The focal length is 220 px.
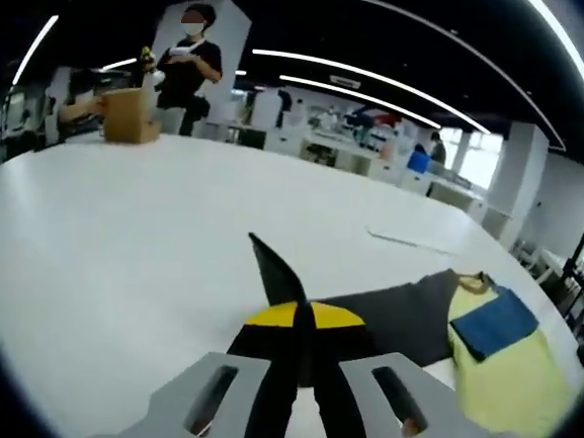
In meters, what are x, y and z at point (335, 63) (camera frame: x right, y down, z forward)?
(0.929, -3.474, 3.811)

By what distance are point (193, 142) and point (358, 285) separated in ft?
3.36

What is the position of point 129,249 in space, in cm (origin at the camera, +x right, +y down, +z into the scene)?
(-22.9, 4.4, 23.6)

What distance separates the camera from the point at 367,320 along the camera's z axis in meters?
0.23

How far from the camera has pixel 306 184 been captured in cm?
66.6

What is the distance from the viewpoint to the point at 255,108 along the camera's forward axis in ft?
6.92

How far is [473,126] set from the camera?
3751 millimetres

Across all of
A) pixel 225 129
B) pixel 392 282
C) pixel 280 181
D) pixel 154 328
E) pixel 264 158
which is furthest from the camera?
pixel 225 129

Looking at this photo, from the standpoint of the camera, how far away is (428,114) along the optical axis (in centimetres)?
479.7

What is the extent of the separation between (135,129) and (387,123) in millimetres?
6283

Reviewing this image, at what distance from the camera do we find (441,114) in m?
4.55

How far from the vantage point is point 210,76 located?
1031mm

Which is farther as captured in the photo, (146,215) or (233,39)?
(233,39)

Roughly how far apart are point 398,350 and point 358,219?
14.00 inches

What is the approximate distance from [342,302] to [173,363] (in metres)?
0.20

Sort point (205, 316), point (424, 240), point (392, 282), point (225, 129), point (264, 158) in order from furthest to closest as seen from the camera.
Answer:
point (225, 129), point (264, 158), point (424, 240), point (392, 282), point (205, 316)

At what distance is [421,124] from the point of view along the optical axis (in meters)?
5.01

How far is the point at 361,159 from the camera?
8.580 ft

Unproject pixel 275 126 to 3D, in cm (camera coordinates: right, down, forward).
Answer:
(-18.8, -101.8, 223.1)

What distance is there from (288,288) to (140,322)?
0.16 meters

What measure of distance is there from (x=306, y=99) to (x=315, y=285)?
6158mm

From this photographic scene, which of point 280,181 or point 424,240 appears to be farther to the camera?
point 280,181

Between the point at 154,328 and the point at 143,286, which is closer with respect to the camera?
the point at 154,328
